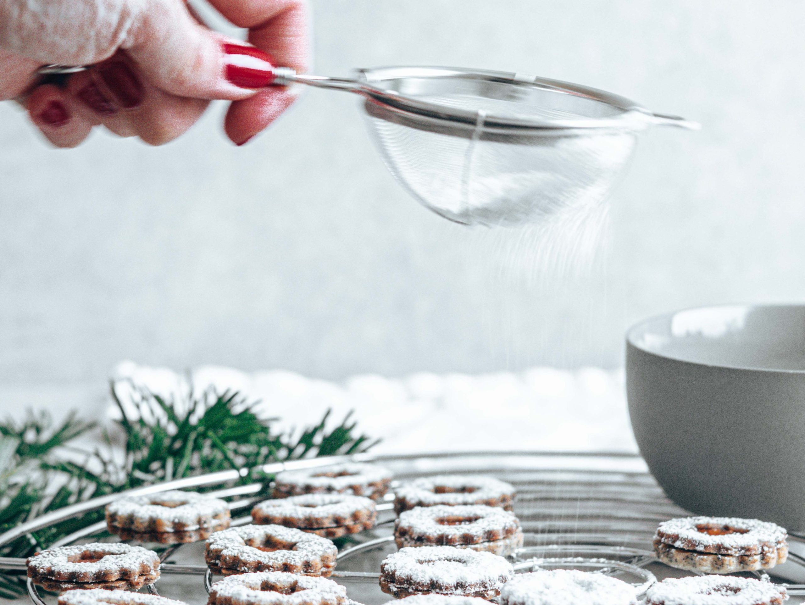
- The linzer cookie at [93, 566] and the sieve handle at [274, 80]: which one is nearer to the camera? Reply in plain English.
- The linzer cookie is closer.
- What's the depth of the sieve metal rim at [492, 121] in this frame? Reply in plain English.
- Its depth is about 39.1 centimeters.
- How far from the camera would you say point [417, 167] is? Reply in plain English.
- Maybe 43.2 centimeters.
- What distance is the fine mesh sieve at [490, 136] from the camera at? Reply in plain English.
- It's roughly 40.0 centimeters from the lens.
- Could you tell me how far apart the sieve handle at [274, 80] and the linzer cookie at [93, 566] really are? Reply in plain English.
- 16.3 centimeters or so.
- Estimate how far from the lens point [500, 102] is. Reply in plain English.
- It's about 45.5 centimeters away.
- Range to point [496, 186]? Reply in plain English.
- About 42.5 centimeters.
